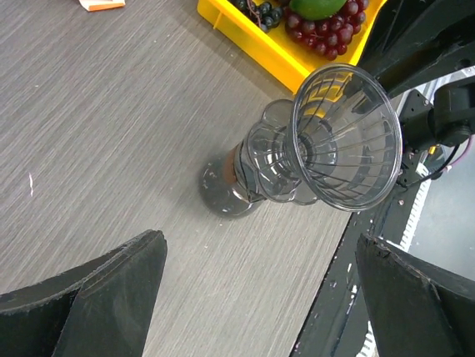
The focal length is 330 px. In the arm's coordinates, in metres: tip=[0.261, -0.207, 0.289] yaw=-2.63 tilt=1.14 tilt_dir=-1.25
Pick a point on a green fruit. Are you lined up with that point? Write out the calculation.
Green fruit: pixel (313, 8)
Going straight down, the gripper lands at: (172, 260)
Offset right in the image ≈ 0.162 m
Offset up in the image ≈ 0.352 m
Image right, in the arm's axes = (cos(yaw), sin(yaw)) = (cos(-2.63), sin(-2.63)) = (-0.872, -0.490)
Image up, in the arm's axes = (-sin(yaw), cos(yaw)) = (0.490, -0.872)
Move = offset right × image right + offset up × image up = 0.162 × (-0.872, -0.490) + 0.352 × (0.490, -0.872) = (0.031, -0.386) m
New position = tip + move = (0.261, -0.207) + (0.031, -0.386) = (0.292, -0.593) m
Length of the move = √(0.031² + (-0.386)²) = 0.387 m
Lined up (within 0.02 m)? 0.387 ≥ 0.02, so no
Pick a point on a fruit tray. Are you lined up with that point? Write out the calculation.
Fruit tray: pixel (287, 61)
Going straight down, the gripper lands at: (172, 260)
Offset right in the image ≈ 0.126 m
Offset up in the image ≈ 0.266 m
Image right, in the arm's axes = (cos(yaw), sin(yaw)) = (cos(-2.63), sin(-2.63)) = (-0.872, -0.490)
Image up, in the arm's axes = (-sin(yaw), cos(yaw)) = (0.490, -0.872)
Move = offset right × image right + offset up × image up = 0.126 × (-0.872, -0.490) + 0.266 × (0.490, -0.872) = (0.020, -0.294) m
New position = tip + move = (0.261, -0.207) + (0.020, -0.294) = (0.281, -0.501) m
Length of the move = √(0.020² + (-0.294)²) = 0.295 m
Lined up (within 0.02 m)? 0.295 ≥ 0.02, so no
